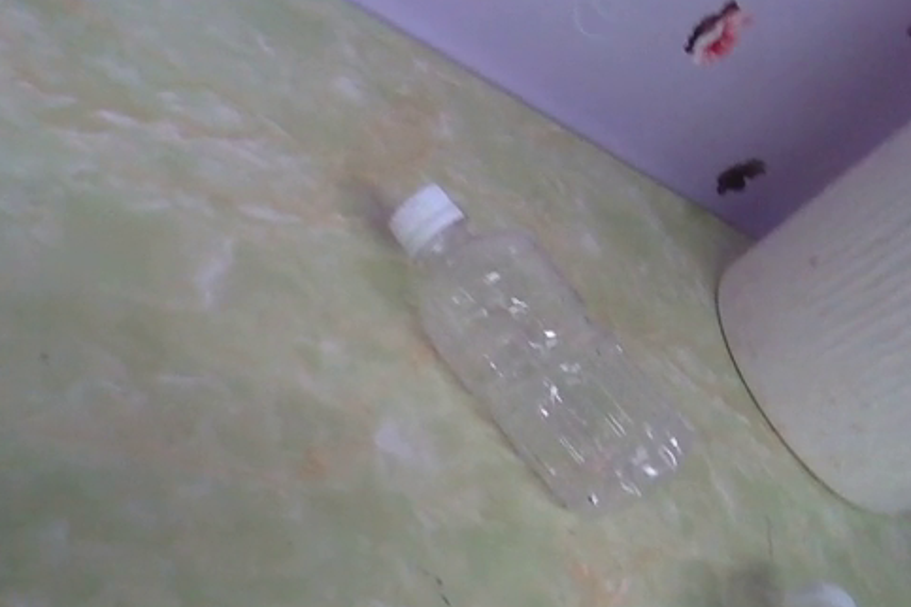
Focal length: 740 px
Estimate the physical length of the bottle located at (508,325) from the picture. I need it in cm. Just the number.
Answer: 16.1
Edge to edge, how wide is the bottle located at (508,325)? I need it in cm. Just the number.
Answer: 6.0
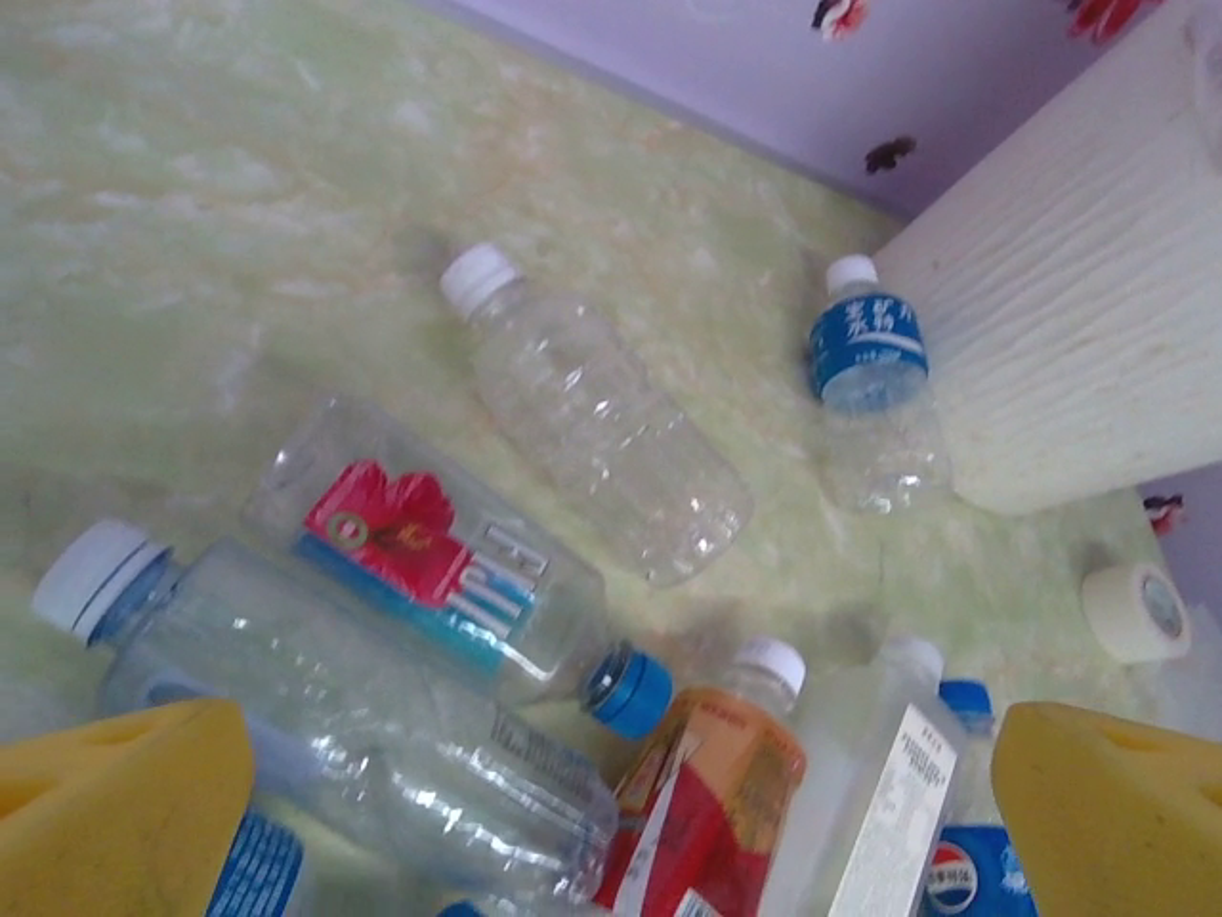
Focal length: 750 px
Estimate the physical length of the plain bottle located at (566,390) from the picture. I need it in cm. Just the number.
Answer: 16.1
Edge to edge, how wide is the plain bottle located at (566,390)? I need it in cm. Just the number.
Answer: 6.1
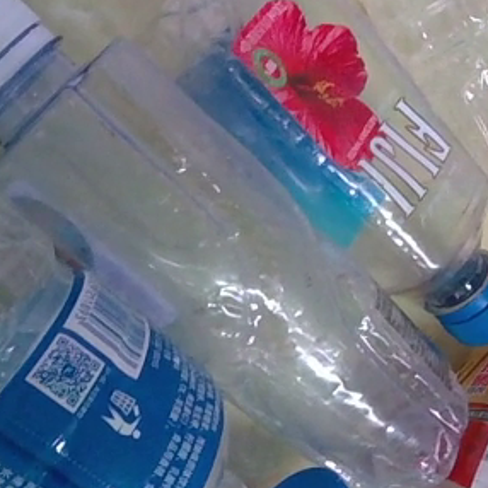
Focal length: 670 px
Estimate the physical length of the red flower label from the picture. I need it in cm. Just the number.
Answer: 5.1
